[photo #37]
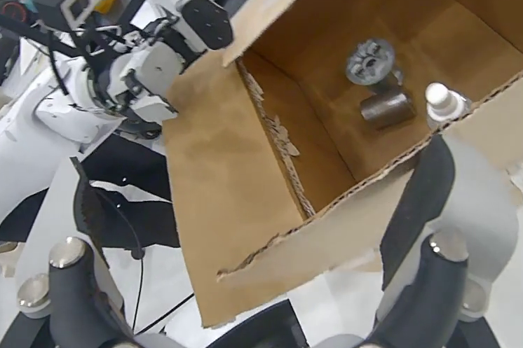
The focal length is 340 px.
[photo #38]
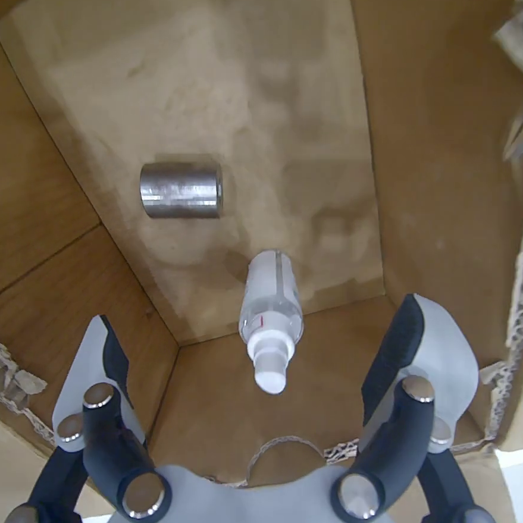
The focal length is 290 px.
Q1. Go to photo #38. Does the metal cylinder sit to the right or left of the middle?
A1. Left

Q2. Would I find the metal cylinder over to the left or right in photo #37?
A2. Right

